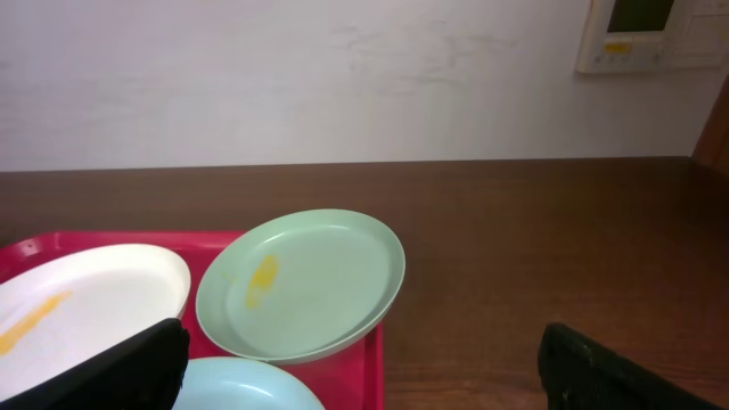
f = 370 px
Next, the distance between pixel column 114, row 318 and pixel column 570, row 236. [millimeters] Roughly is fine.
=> 479 millimeters
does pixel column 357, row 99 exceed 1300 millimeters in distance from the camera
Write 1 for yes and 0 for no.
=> 0
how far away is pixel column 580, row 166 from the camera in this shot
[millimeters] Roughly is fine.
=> 600 millimeters
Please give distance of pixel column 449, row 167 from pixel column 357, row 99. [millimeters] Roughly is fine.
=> 185 millimeters
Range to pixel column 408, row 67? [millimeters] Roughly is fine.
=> 562 millimeters
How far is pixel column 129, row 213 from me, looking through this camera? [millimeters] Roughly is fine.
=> 495 millimeters
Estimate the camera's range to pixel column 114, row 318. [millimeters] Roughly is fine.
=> 325 millimeters
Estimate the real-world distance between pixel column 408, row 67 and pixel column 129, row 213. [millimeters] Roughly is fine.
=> 448 millimeters
